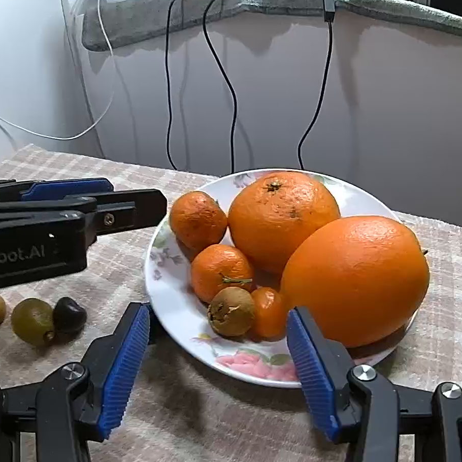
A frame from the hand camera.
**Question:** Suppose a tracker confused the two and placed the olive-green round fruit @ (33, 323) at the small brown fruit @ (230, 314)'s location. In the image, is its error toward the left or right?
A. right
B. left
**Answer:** A

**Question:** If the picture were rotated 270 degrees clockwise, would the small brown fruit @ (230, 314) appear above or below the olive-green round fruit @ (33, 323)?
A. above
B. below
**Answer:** A

